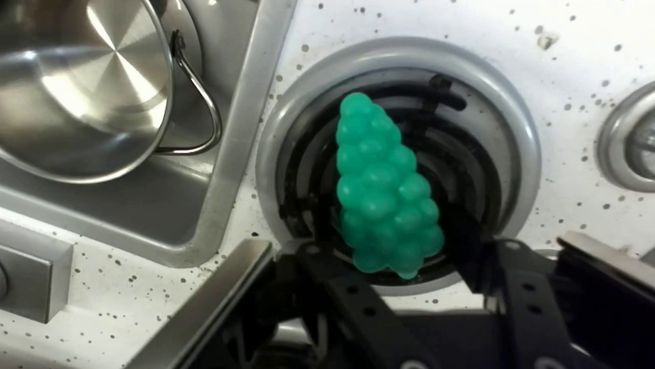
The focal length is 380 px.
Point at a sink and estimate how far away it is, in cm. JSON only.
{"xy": [227, 176], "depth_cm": 19.5}
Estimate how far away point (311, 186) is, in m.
0.182
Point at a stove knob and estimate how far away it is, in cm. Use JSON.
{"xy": [640, 141], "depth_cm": 16.1}
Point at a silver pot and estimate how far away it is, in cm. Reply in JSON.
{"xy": [110, 97], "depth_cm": 21.5}
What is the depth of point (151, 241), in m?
0.214
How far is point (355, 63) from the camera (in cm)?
16.1
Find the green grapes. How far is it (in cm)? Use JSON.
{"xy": [376, 174], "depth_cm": 14.2}
